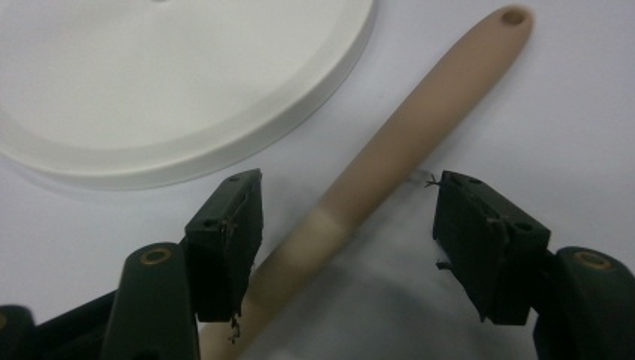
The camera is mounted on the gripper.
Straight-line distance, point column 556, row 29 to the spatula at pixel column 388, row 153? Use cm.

approx 10.3cm

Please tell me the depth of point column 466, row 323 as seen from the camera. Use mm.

It's roughly 101mm from the lens.

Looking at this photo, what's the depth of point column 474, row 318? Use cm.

About 10.1cm.

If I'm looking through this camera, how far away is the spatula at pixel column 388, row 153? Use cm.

I'd say 11.2cm.

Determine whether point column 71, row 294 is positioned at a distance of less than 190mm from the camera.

Yep

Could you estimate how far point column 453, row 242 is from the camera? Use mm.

About 85mm.

